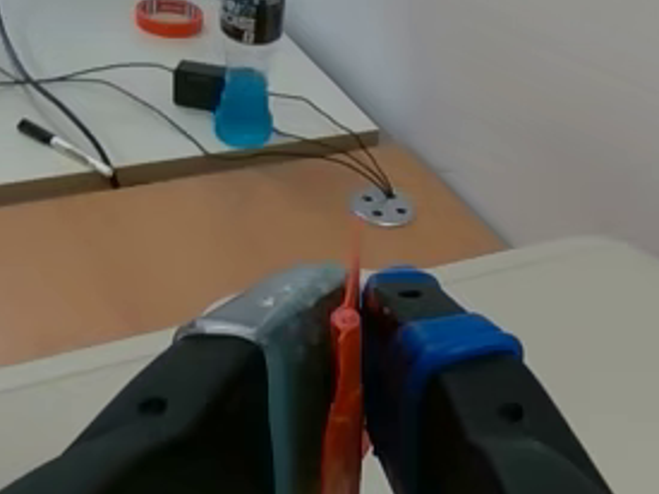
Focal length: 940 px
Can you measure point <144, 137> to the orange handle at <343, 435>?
around 105.8 centimetres
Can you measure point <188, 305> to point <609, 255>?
around 42.4 centimetres
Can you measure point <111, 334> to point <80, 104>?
around 40.5 centimetres
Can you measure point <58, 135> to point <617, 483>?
around 81.2 centimetres
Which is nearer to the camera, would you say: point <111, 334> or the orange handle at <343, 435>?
the orange handle at <343, 435>
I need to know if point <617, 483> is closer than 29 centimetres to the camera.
no
